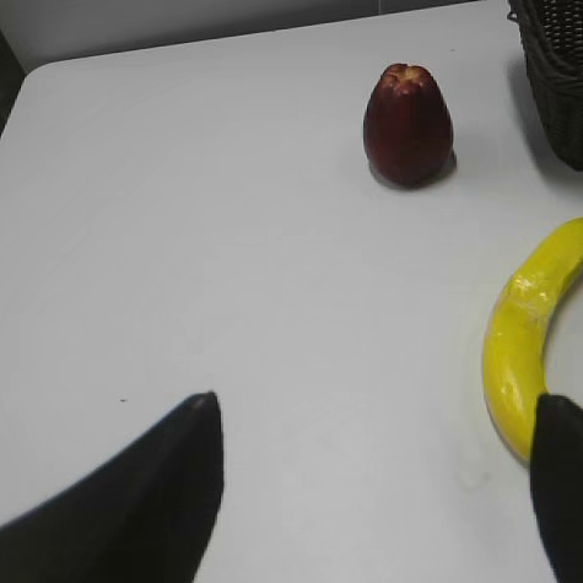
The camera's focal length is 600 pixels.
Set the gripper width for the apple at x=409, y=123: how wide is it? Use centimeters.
Probably around 6.6 cm.
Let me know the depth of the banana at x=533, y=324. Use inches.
Looks like 13.9 in.
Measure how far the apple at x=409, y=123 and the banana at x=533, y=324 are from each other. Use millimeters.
roughly 173 mm
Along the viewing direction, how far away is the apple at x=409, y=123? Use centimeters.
Depth: 43.3 cm.
